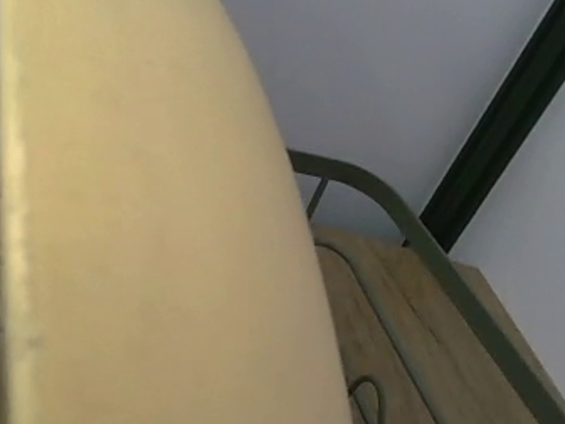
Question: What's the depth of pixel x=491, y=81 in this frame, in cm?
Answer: Approx. 54.4 cm.

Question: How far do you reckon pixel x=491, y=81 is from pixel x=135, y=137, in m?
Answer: Approx. 0.523 m.

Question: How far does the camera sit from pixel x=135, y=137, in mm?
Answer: Approx. 63 mm.

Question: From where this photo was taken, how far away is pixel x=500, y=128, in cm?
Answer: Approx. 54.2 cm.

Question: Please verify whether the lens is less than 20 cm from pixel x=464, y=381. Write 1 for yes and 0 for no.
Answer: 0

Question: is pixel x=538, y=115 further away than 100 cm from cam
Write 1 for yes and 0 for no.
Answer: 0

